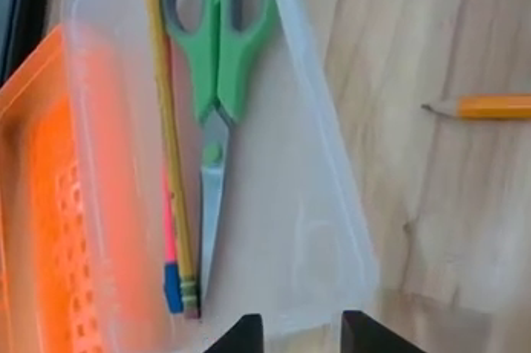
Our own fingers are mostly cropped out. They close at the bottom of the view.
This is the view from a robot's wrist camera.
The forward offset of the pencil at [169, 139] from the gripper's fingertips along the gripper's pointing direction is 6.2 in.
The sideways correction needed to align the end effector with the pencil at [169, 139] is 2.2 in to the left.
